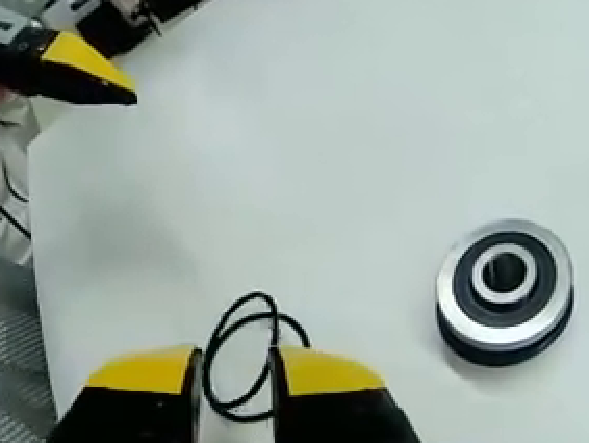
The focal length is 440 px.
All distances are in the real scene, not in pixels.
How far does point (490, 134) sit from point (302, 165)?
0.300 ft

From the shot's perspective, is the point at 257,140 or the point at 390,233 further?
the point at 257,140

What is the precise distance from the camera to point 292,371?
0.329ft

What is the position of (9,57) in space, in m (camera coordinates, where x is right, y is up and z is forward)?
(-0.127, 0.070, 0.157)

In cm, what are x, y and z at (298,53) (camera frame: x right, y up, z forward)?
(0.5, 12.0, 30.0)

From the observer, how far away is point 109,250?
0.783ft

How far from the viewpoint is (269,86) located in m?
0.286

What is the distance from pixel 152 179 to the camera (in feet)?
0.887

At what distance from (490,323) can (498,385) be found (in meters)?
0.022

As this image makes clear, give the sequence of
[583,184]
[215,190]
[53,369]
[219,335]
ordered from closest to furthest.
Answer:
1. [583,184]
2. [219,335]
3. [53,369]
4. [215,190]

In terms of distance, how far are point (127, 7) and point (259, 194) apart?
4052mm

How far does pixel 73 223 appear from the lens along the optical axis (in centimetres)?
27.9

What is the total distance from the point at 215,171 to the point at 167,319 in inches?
3.73

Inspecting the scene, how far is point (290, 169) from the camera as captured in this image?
0.218 metres

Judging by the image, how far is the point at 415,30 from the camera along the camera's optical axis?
0.830ft

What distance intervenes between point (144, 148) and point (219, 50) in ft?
0.424

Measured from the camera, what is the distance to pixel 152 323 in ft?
0.617

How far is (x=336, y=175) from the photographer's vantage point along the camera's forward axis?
0.201 m

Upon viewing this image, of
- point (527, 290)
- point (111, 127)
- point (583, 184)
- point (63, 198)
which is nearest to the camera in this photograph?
point (527, 290)

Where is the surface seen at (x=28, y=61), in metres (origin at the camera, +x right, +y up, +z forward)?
(-0.116, 0.067, 0.157)

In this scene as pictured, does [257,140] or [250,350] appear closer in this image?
[250,350]

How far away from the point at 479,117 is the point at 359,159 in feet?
0.196

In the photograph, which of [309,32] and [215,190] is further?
[309,32]
